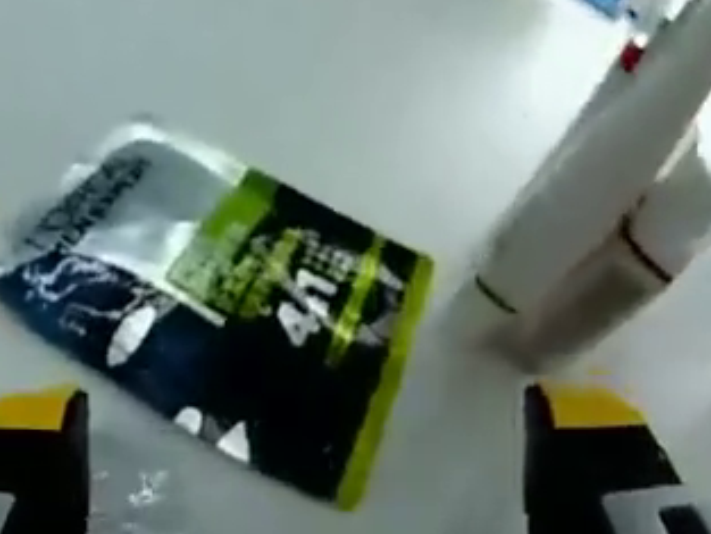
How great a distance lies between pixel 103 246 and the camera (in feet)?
0.542

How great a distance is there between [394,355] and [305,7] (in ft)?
0.951

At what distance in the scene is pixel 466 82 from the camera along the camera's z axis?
36.4 cm

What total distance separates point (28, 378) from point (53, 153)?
0.344ft

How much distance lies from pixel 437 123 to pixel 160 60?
18.1 cm

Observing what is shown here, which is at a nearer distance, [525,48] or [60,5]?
[60,5]

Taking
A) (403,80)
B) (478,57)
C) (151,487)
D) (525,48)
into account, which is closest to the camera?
(151,487)

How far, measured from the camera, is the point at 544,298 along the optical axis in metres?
0.182

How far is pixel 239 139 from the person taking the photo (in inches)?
8.98

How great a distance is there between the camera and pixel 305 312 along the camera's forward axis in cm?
18.5

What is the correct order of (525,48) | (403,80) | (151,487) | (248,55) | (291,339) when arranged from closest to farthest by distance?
1. (151,487)
2. (291,339)
3. (248,55)
4. (403,80)
5. (525,48)

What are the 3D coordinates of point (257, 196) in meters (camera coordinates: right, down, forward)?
(-0.043, -0.031, 0.209)

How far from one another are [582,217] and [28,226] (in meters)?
0.200

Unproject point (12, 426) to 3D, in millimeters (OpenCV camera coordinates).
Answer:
(-68, 37, 78)

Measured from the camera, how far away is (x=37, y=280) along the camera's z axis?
0.146 meters

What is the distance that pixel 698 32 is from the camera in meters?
0.091

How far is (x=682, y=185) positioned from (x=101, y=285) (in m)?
0.203

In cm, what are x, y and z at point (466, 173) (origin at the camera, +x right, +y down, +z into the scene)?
(6.8, -5.5, 28.4)

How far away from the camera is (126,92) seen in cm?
21.7

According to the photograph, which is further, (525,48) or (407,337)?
(525,48)

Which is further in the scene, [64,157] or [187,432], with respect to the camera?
[64,157]

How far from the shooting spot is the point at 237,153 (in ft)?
0.727

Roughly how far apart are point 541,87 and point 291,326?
0.378m
